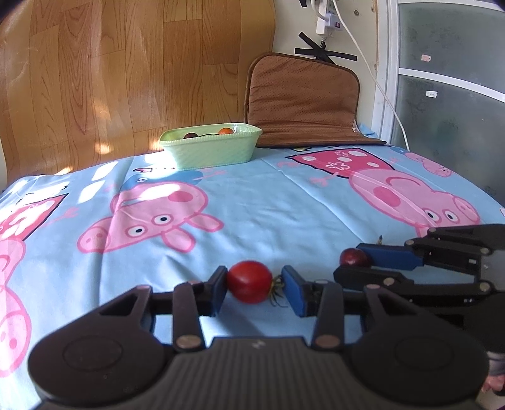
the red tomato at (x=248, y=279) aperture needed	2.8 centimetres
Euclidean the pale green tray at (x=207, y=151)–the red tomato at (x=248, y=279)	26.9 centimetres
the cartoon-print cloth at (x=83, y=237) camera distance	20.5 centimetres
